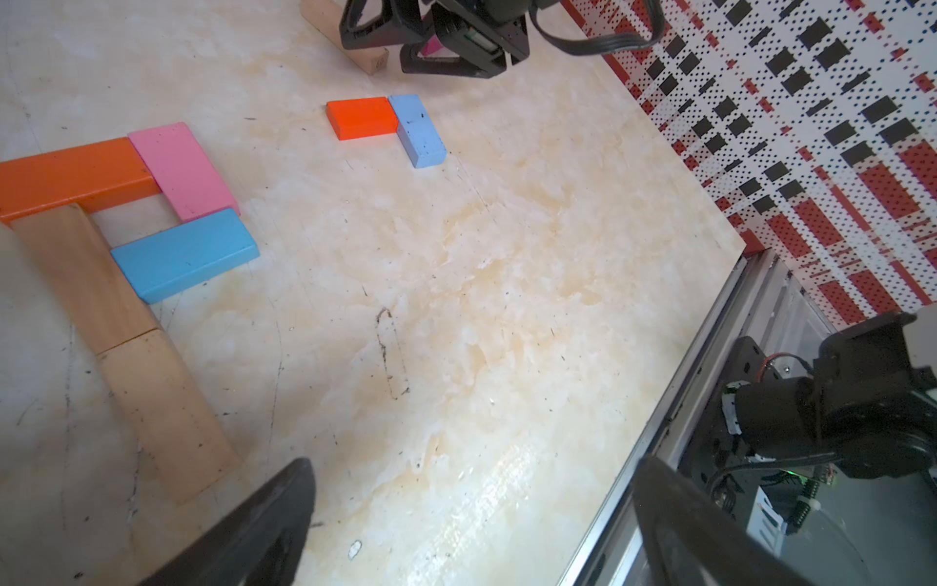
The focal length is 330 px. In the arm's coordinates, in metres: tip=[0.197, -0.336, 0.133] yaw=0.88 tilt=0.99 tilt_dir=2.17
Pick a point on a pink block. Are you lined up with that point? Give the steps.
Pink block: pixel (177, 161)
Spot straight below the gripper: (394, 472)
Offset right in the image ≈ -0.148 m
Offset up in the image ≈ 0.153 m
Image right, in the arm's axes = (cos(yaw), sin(yaw)) = (cos(0.88), sin(0.88)) = (0.637, 0.771)
Image up, in the arm's axes = (-sin(yaw), cos(yaw)) = (-0.771, 0.637)
Move = offset right × image right + offset up × image up = -0.148 × (0.637, 0.771) + 0.153 × (-0.771, 0.637) = (-0.212, -0.017) m
Target = tip + move = (0.197, -0.336) + (-0.212, -0.017) = (-0.015, -0.353) m
Length of the move = √((-0.212)² + (-0.017)²) = 0.213 m
Lined up (within 0.02 m)? 0.213 ≥ 0.02, so no
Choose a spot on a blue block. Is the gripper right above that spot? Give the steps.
Blue block: pixel (173, 259)
Spot straight below the gripper: (394, 472)
Offset right in the image ≈ -0.131 m
Offset up in the image ≈ 0.096 m
Image right, in the arm's axes = (cos(yaw), sin(yaw)) = (cos(0.88), sin(0.88)) = (0.637, 0.771)
Image up, in the arm's axes = (-sin(yaw), cos(yaw)) = (-0.771, 0.637)
Move = offset right × image right + offset up × image up = -0.131 × (0.637, 0.771) + 0.096 × (-0.771, 0.637) = (-0.157, -0.040) m
Target = tip + move = (0.197, -0.336) + (-0.157, -0.040) = (0.040, -0.376) m
Length of the move = √((-0.157)² + (-0.040)²) = 0.162 m
Lined up (within 0.02 m)? 0.162 ≥ 0.02, so no
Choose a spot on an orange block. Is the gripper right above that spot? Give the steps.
Orange block: pixel (366, 116)
Spot straight below the gripper: (394, 472)
Offset right in the image ≈ -0.052 m
Offset up in the image ≈ 0.237 m
Image right, in the arm's axes = (cos(yaw), sin(yaw)) = (cos(0.88), sin(0.88)) = (0.637, 0.771)
Image up, in the arm's axes = (-sin(yaw), cos(yaw)) = (-0.771, 0.637)
Move = offset right × image right + offset up × image up = -0.052 × (0.637, 0.771) + 0.237 × (-0.771, 0.637) = (-0.216, 0.111) m
Target = tip + move = (0.197, -0.336) + (-0.216, 0.111) = (-0.019, -0.225) m
Length of the move = √((-0.216)² + 0.111²) = 0.243 m
Lined up (within 0.02 m)? 0.243 ≥ 0.02, so no
